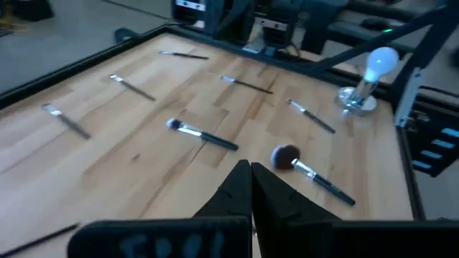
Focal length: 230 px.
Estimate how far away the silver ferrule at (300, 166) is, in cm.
37.8
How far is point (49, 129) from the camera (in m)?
0.399
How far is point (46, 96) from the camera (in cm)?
46.1
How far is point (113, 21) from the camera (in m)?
2.850
